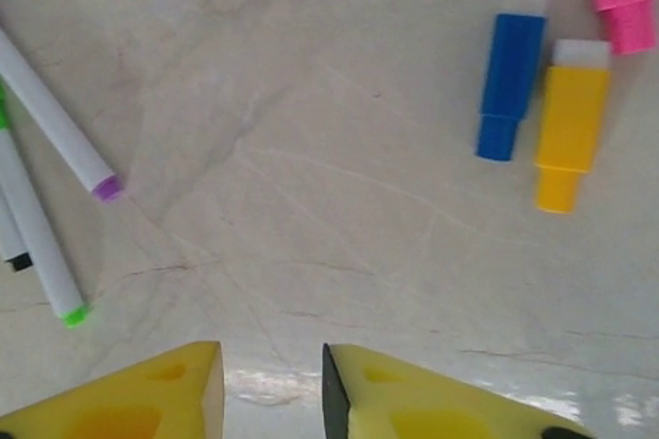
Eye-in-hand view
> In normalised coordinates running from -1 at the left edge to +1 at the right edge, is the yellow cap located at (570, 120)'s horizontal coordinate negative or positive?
positive
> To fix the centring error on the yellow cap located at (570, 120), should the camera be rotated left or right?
right
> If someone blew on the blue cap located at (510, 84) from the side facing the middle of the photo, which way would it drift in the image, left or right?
right
